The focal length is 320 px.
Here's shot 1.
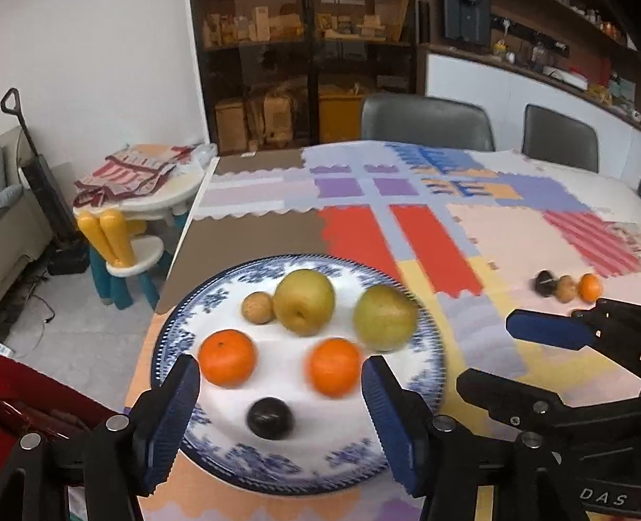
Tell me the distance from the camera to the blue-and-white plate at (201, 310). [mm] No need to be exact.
252
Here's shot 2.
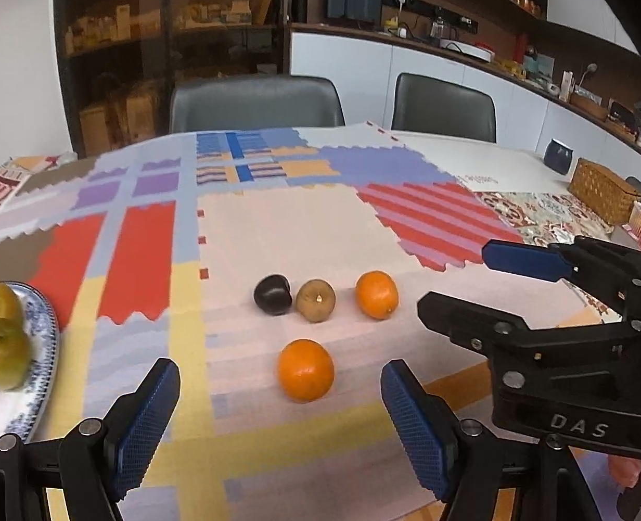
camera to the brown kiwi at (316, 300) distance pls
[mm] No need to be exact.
209
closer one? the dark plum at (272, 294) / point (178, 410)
point (178, 410)
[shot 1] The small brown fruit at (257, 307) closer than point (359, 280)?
yes
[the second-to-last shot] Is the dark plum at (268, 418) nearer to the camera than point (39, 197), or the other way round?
dark plum at (268, 418)
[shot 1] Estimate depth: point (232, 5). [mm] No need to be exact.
949
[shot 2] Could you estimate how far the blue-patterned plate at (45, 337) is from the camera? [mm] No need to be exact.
159
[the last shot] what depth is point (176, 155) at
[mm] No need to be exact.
450
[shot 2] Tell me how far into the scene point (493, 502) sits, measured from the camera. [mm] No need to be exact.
47
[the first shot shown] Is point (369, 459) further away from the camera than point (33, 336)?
no
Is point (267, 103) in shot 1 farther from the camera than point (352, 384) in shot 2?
yes
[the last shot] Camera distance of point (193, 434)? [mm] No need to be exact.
145
